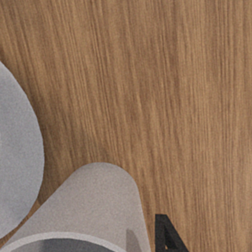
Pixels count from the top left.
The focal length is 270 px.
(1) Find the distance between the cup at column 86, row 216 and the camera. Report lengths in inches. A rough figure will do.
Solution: 5 inches
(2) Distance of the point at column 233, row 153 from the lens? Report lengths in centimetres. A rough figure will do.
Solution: 19 centimetres
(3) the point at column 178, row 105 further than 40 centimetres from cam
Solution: no
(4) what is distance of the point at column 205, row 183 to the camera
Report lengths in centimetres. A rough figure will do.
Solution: 20 centimetres
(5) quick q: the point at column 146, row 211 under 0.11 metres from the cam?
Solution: no
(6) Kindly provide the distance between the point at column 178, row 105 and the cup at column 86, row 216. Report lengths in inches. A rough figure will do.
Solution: 4 inches
